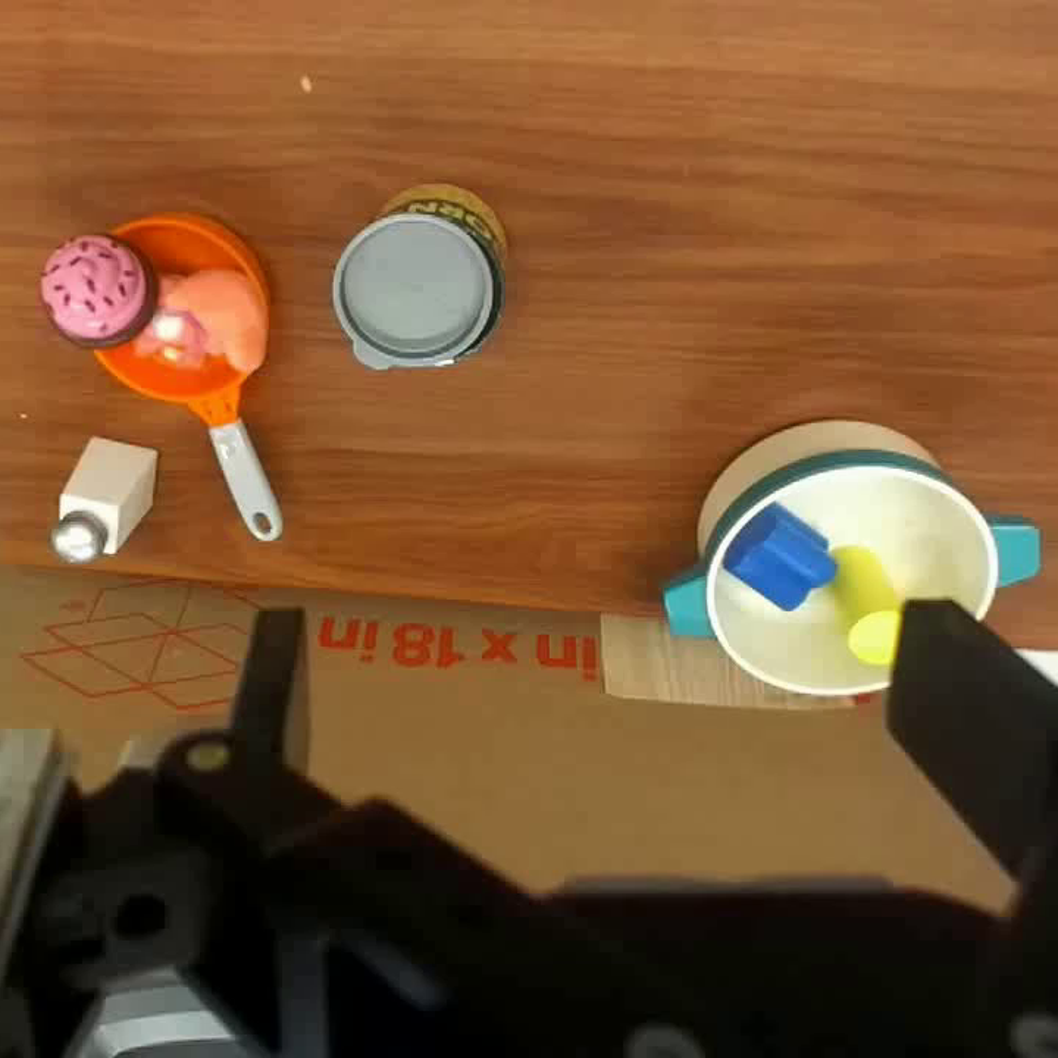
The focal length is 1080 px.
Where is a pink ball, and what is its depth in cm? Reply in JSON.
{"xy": [91, 290], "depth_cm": 44.4}
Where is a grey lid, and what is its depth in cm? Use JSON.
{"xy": [413, 287], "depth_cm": 44.6}
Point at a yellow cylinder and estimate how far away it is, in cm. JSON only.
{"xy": [866, 598], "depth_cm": 52.4}
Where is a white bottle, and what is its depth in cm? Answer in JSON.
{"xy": [119, 482], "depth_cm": 53.1}
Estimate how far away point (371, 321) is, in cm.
45.5
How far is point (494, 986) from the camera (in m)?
0.08
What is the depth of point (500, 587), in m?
0.58
